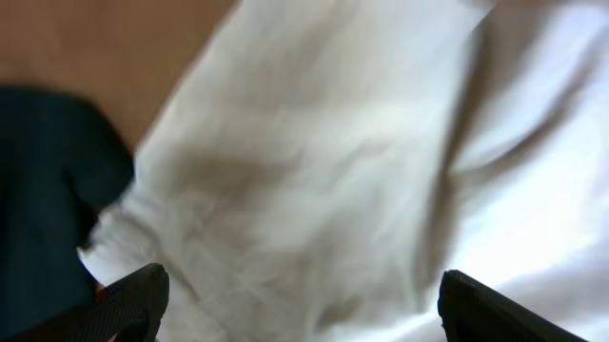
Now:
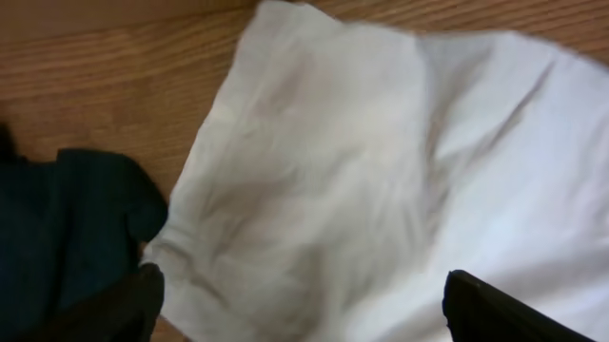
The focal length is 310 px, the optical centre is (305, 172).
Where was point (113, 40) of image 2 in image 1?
out of view
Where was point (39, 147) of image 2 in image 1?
out of view
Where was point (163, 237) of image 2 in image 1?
[126, 206]
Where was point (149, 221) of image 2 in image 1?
[109, 182]
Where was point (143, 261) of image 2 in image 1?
[98, 231]
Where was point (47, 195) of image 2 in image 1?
out of view
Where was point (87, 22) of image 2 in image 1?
out of view
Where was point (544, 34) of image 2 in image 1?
out of view
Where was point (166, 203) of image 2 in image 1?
[131, 161]
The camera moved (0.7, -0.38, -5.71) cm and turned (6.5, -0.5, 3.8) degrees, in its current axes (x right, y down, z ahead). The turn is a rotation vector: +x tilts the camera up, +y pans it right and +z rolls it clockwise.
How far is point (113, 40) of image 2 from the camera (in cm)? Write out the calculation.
In image 1: out of view, so can't triangulate
Depth ≈ 25.4 cm
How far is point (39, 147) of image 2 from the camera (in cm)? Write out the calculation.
In image 1: out of view, so can't triangulate
Depth ≈ 25.1 cm
